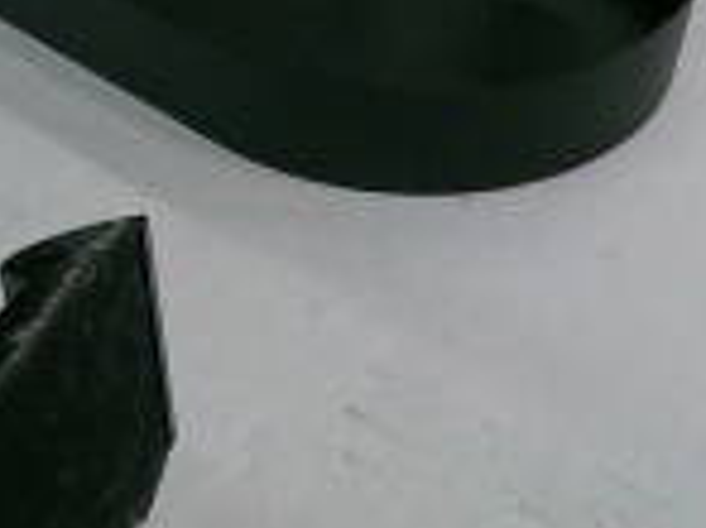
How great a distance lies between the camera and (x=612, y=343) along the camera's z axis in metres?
0.215

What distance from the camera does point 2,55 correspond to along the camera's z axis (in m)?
0.285

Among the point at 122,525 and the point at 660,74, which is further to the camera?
the point at 660,74

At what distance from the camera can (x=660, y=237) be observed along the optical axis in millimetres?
238

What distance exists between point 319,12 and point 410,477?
15.7 centimetres

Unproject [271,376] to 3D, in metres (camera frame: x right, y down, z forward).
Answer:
(-0.016, 0.023, 0.208)

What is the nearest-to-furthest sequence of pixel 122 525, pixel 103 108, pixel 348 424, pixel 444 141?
1. pixel 122 525
2. pixel 348 424
3. pixel 444 141
4. pixel 103 108

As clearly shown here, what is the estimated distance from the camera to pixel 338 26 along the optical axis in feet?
0.973

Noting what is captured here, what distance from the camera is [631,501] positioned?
7.36 inches

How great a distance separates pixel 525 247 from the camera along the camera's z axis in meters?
0.235

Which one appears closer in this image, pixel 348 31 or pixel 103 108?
pixel 103 108

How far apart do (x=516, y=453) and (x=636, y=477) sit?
23 millimetres

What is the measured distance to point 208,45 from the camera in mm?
239

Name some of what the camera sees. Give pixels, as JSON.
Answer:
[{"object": "black oval tray", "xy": [573, 69]}]

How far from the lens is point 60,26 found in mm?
276

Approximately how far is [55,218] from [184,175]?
0.031m

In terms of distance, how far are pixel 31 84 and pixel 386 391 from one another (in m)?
0.132

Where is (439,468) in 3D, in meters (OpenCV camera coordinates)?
(0.016, 0.038, 0.193)
